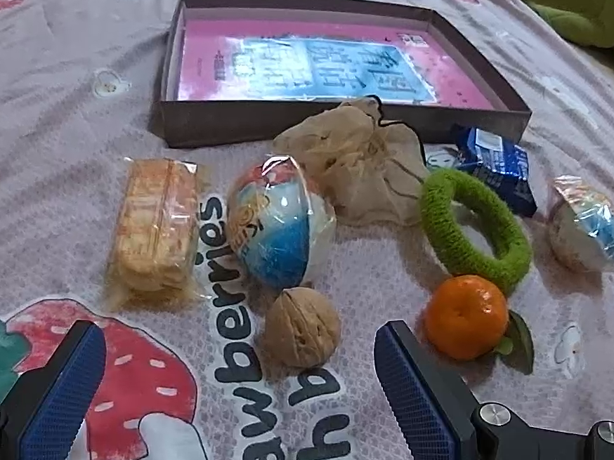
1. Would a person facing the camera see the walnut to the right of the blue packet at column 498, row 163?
yes
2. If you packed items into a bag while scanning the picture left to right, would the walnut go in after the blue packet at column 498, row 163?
no
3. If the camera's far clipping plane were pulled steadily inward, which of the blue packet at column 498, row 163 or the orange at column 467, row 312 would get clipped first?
the blue packet
